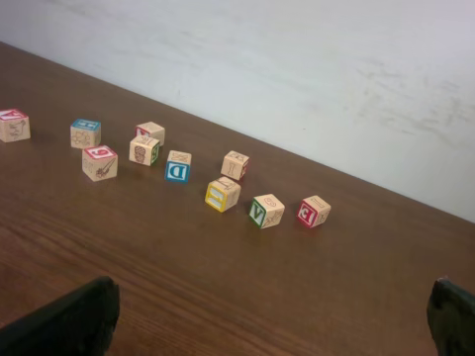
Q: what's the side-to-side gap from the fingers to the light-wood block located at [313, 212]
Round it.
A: 0.05 m to the right.
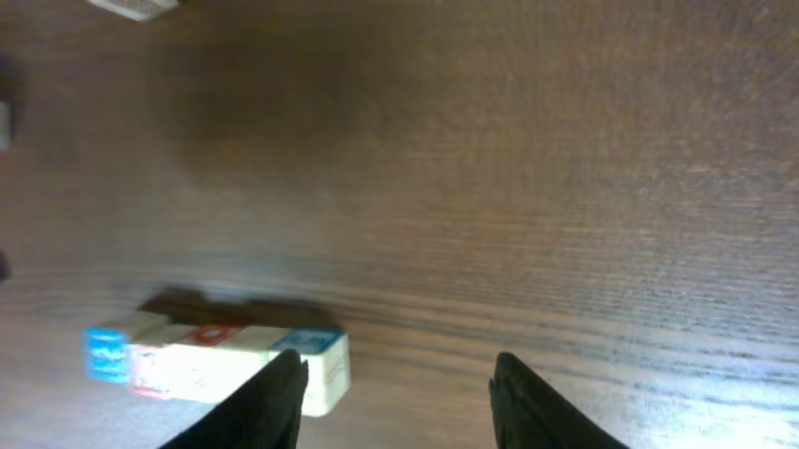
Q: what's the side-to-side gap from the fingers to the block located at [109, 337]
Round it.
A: 0.16 m to the left.
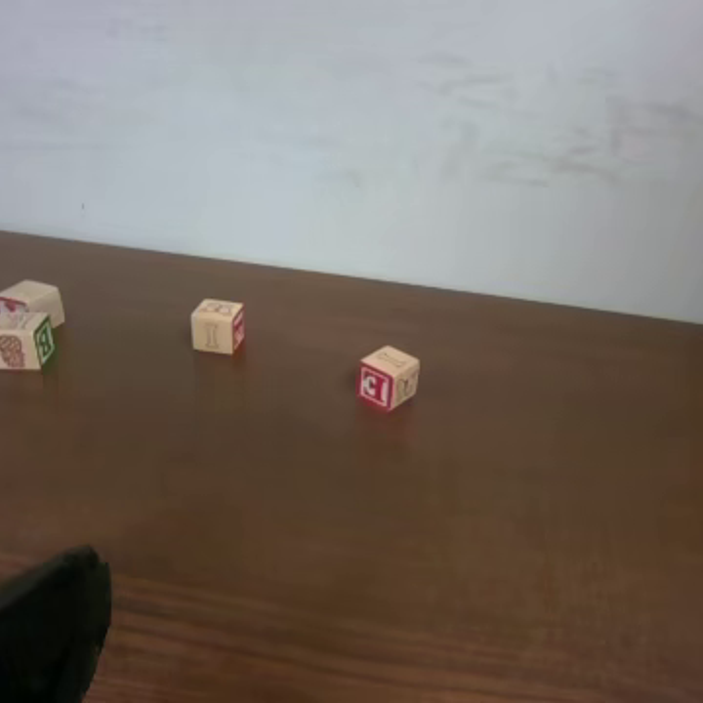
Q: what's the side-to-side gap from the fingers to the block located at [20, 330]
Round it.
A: 0.26 m to the left.
